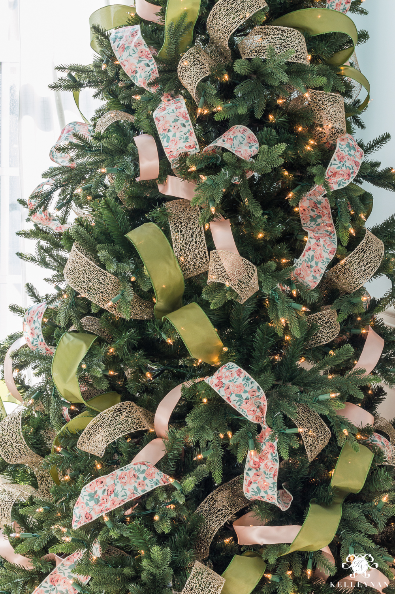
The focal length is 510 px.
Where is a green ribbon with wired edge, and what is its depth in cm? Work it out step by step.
Location: (70, 384)
Edges: (59, 483), (74, 332)
Size in the image = sqrt((74 - 59)^2 + (483 - 332)^2) = 152 px
Actual size: about 27.8 cm
Depth = focal length * actual size / size in the image = 510 * 27.8 / 152 = 93.3 cm
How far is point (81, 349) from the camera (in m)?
0.915
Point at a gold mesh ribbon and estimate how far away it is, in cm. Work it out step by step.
Location: (100, 286)
Edges: (67, 261), (150, 319)
Size in the image = sqrt((150 - 67)^2 + (319 - 261)^2) = 101 px
Actual size: about 18.2 cm
Depth = focal length * actual size / size in the image = 510 * 18.2 / 101 = 91.9 cm
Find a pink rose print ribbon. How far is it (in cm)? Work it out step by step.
Location: (323, 214)
Edges: (304, 284), (349, 134)
Size in the image = sqrt((349 - 304)^2 + (284 - 134)^2) = 157 px
Actual size: about 29.4 cm
Depth = focal length * actual size / size in the image = 510 * 29.4 / 157 = 95.5 cm
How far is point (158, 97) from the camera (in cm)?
97.6
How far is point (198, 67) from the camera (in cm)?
91.2
